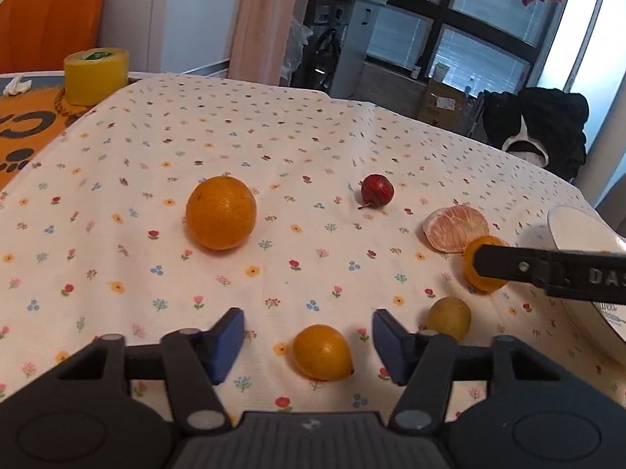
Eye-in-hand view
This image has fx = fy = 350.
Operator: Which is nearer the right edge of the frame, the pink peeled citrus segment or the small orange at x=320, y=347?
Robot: The pink peeled citrus segment.
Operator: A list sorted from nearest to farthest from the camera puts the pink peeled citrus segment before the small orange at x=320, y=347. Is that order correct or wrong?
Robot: Wrong.
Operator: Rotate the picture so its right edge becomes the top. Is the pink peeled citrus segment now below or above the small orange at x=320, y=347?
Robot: Above.
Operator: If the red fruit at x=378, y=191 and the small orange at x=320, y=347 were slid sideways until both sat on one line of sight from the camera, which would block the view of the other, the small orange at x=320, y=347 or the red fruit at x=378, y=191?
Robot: The small orange.
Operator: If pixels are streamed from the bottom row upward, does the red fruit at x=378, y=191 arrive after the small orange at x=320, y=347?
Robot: Yes.
